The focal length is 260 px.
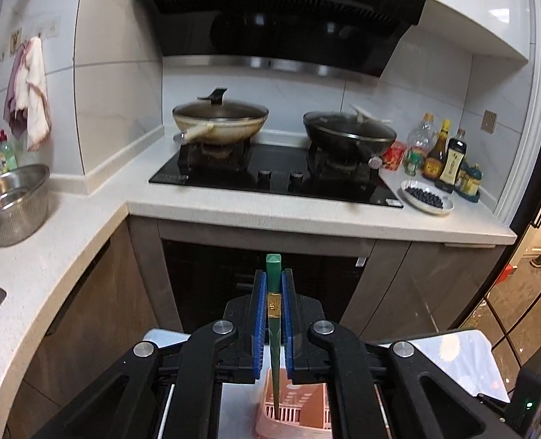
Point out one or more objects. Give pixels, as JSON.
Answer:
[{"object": "pink utensil caddy", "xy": [298, 437]}, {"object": "green chopstick", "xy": [274, 341]}, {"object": "steel colander", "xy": [10, 206]}]

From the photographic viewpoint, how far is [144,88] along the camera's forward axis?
810mm

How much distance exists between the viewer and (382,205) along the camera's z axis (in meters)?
0.706

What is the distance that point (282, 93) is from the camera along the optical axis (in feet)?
3.226

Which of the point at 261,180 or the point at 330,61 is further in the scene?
the point at 330,61

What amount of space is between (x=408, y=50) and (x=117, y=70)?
114.2 centimetres

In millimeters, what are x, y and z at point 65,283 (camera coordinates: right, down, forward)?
(-386, 125, 364)

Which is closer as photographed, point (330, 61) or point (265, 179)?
point (265, 179)

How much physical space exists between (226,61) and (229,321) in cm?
103.6

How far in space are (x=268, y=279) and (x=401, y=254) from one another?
0.690 meters

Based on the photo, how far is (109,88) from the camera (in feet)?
1.929

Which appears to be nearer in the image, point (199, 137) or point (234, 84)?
point (199, 137)

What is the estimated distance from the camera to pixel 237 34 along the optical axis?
2.471 ft

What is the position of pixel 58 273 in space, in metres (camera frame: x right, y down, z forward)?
(-0.398, 0.106, 0.358)

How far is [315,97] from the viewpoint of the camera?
3.236 ft

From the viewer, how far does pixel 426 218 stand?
2.206 ft

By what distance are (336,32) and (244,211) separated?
0.704 metres

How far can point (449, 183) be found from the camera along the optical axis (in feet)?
2.803
